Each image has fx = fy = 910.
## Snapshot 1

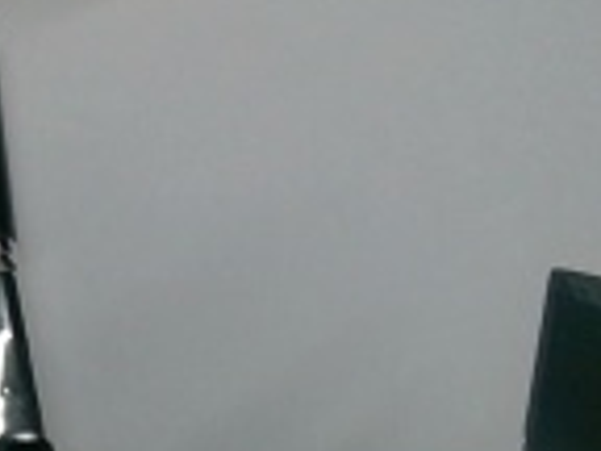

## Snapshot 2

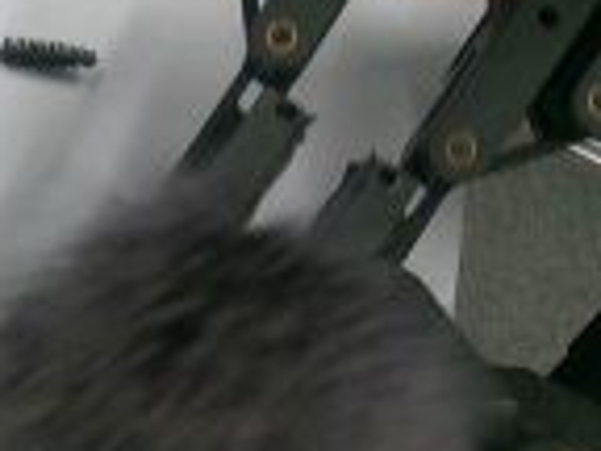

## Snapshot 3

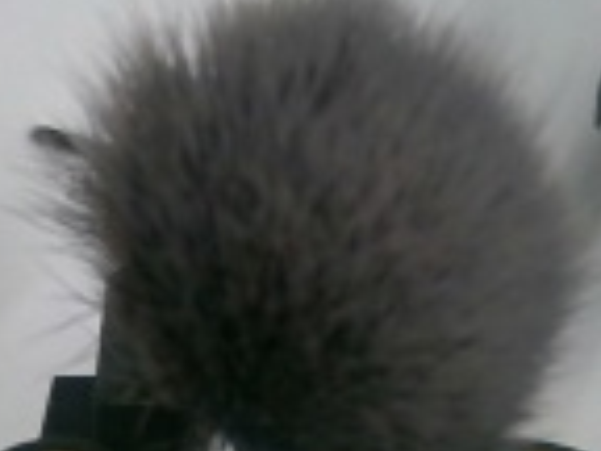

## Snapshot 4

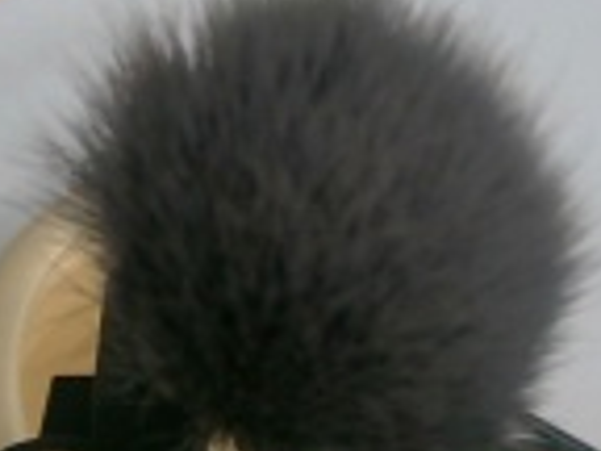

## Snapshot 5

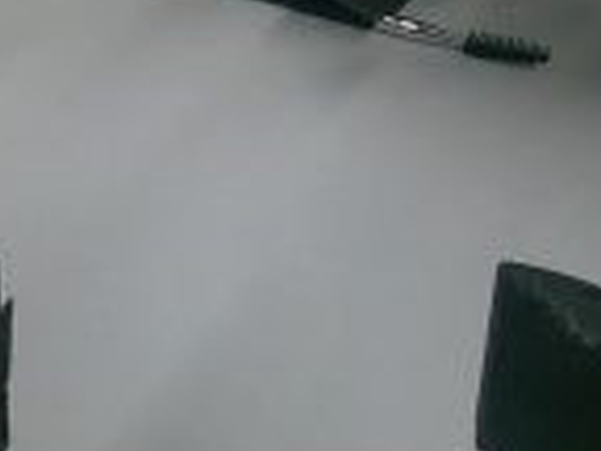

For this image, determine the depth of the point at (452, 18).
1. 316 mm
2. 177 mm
1. 316 mm
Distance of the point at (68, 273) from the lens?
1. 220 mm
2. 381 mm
1. 220 mm
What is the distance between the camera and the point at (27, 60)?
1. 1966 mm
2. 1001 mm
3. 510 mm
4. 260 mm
4. 260 mm
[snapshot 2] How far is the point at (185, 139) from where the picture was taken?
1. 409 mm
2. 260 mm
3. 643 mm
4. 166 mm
2. 260 mm
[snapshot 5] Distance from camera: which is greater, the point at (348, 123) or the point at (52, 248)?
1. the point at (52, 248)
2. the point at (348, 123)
2. the point at (348, 123)
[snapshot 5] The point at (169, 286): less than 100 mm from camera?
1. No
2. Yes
1. No
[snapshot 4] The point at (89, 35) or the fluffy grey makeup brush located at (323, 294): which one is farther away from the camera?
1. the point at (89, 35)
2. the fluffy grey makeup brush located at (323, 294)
1. the point at (89, 35)
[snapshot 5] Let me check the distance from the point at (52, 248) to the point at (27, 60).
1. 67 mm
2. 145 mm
1. 67 mm
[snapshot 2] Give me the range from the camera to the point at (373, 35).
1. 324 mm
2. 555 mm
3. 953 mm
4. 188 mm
1. 324 mm
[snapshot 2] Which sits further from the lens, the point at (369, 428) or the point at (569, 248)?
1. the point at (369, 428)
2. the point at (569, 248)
2. the point at (569, 248)
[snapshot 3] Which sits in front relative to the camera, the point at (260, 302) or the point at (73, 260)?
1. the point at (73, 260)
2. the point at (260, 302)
2. the point at (260, 302)
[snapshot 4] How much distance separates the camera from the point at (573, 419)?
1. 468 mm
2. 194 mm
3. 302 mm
3. 302 mm
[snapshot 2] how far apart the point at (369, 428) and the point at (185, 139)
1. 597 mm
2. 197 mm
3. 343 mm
2. 197 mm
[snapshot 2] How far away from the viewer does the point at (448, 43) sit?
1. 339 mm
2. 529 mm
1. 339 mm
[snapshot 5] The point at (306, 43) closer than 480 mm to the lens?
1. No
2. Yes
2. Yes
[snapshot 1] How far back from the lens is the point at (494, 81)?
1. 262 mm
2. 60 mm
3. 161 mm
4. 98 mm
1. 262 mm
